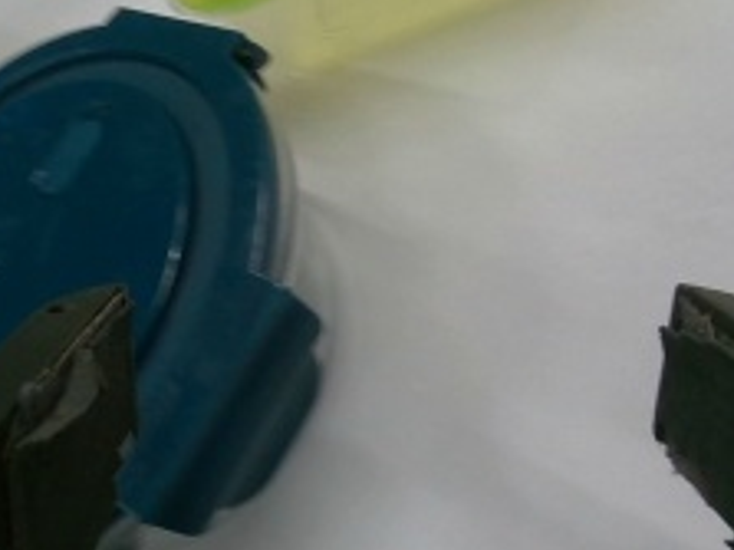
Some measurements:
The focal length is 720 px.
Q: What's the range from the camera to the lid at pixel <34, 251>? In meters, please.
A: 0.169 meters
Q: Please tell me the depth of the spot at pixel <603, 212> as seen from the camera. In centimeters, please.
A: 19.2 centimeters
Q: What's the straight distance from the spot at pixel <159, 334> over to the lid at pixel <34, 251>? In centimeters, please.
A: 4.9 centimeters
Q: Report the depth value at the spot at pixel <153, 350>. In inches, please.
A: 5.6 inches
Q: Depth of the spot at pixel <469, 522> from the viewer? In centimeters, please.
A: 17.2 centimeters
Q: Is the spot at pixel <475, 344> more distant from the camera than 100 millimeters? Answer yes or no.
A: Yes
